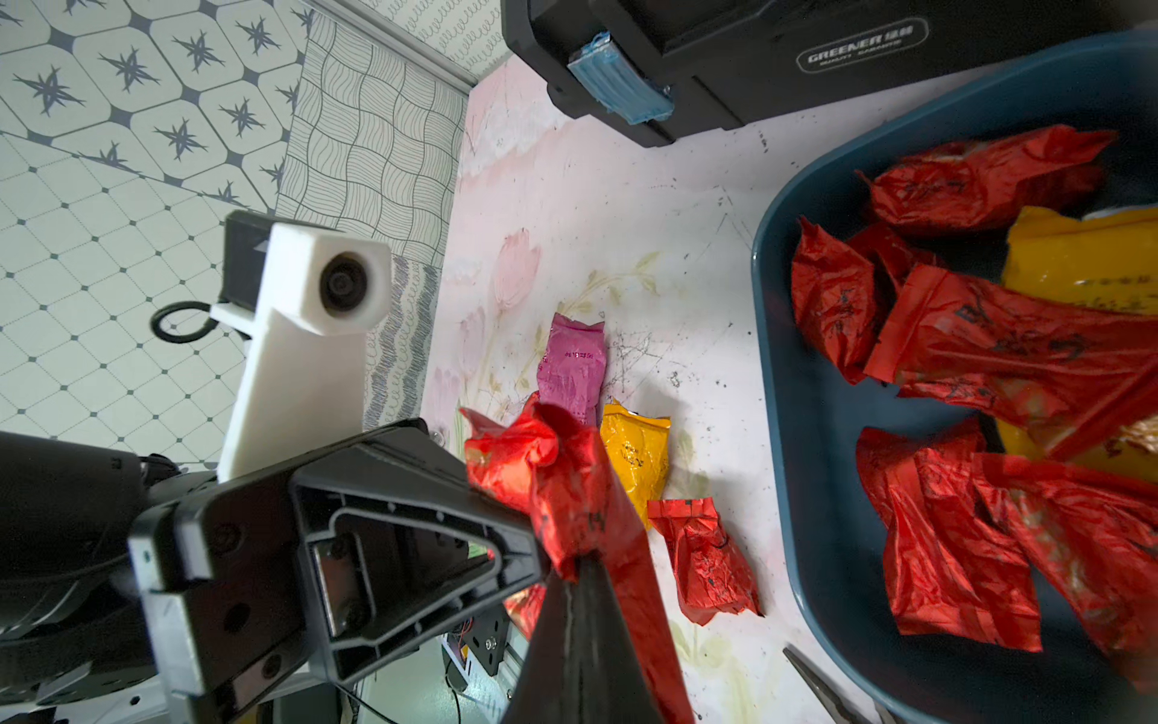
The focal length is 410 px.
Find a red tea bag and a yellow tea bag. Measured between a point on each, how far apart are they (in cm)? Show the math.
Red tea bag: pixel (713, 574), depth ~ 27.3 cm
Yellow tea bag: pixel (633, 435), depth ~ 32.5 cm
Difference in the image plane ~ 9.0 cm
Depth difference = 32.5 - 27.3 = 5.2 cm
Straight-line distance = sqrt(difference in the image plane**2 + depth difference**2) = sqrt(9.0**2 + 5.2**2) = 10.4 cm
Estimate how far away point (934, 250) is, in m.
0.223
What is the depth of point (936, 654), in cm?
19.0
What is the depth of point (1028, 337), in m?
0.158
